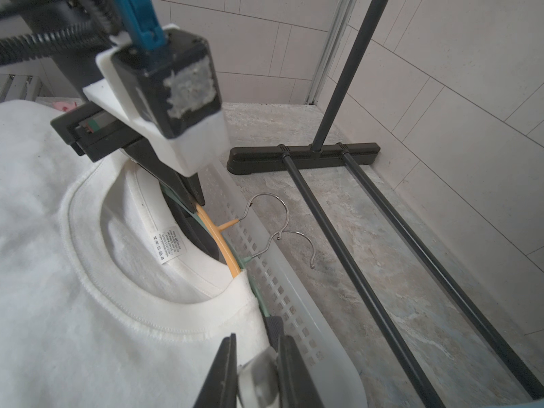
The distance from point (169,254) to the white t-shirt located at (46,282) is 0.078 m.
Between the white t-shirt located at (46,282) and point (169,254), the one lying at greater depth is point (169,254).
Out of point (154,224) and point (305,32), the one further from the camera is point (305,32).
With point (91,302) set to zero depth, point (255,37) sits at 0.484 m.
